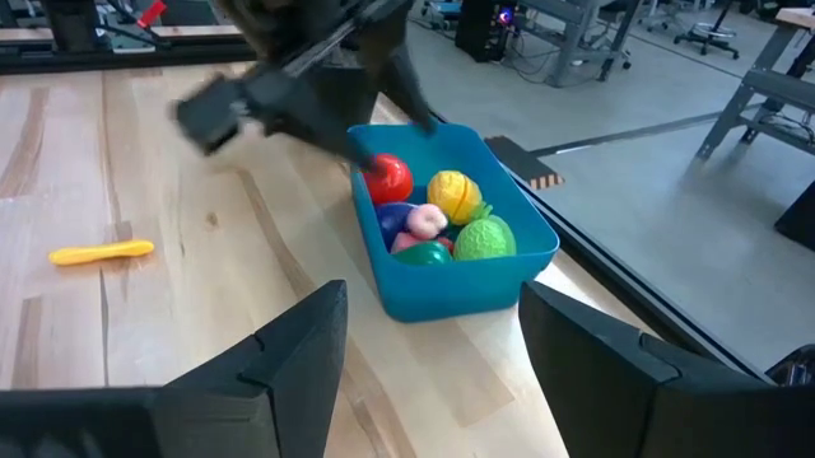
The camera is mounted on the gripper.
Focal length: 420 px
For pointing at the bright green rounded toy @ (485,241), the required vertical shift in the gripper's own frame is down.
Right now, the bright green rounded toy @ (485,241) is 20.9 cm from the gripper tips.
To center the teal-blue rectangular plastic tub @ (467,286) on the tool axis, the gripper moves 3.2 cm right and 8.2 cm down.
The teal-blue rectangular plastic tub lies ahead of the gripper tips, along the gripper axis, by 15.5 cm.
